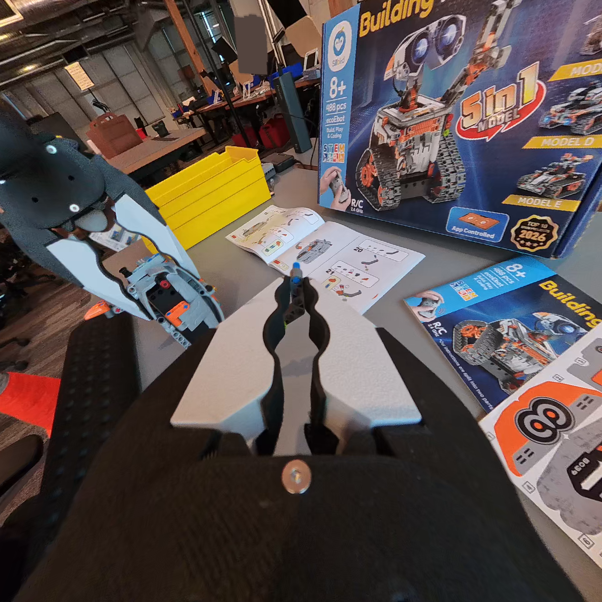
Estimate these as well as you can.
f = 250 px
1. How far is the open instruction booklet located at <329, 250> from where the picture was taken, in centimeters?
36.4 cm.
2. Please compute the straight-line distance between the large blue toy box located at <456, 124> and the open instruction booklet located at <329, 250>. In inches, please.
7.5 in.
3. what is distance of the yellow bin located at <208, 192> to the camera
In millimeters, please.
506 mm.
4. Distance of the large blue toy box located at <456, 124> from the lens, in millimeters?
240 mm.
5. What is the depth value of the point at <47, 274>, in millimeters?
2999 mm.
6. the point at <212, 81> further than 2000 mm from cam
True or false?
True.
